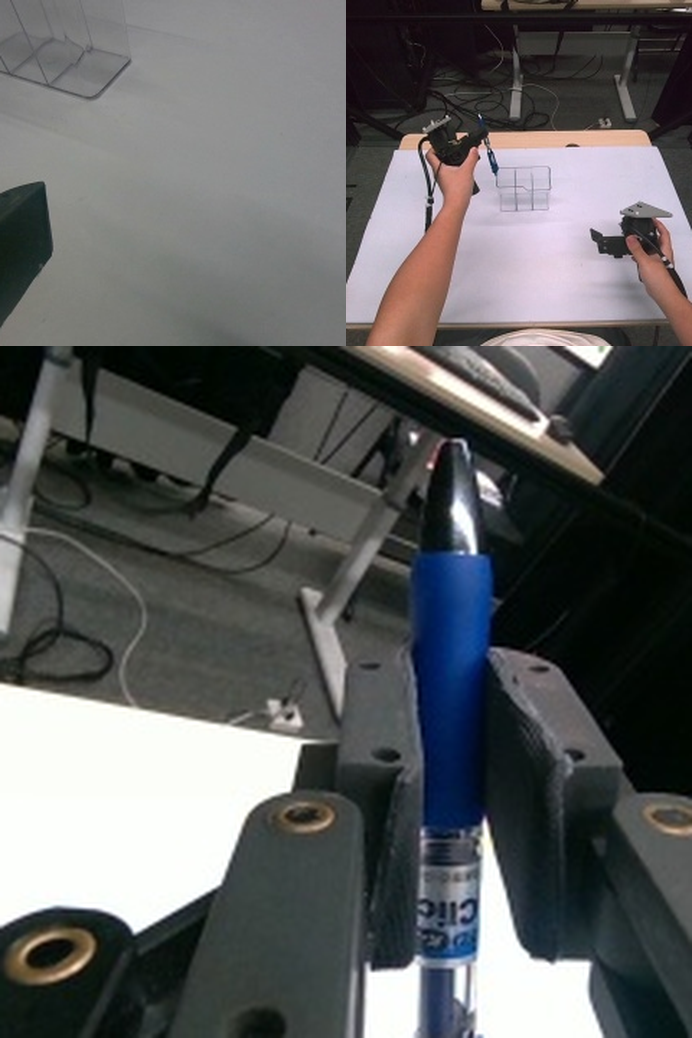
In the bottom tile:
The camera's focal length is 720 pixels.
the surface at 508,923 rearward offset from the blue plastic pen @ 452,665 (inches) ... 11.6
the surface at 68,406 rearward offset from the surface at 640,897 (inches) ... 52.5
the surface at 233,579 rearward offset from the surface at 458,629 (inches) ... 67.8
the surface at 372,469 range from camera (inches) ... 83.8
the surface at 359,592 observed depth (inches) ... 83.6
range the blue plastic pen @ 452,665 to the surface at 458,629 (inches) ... 0.2
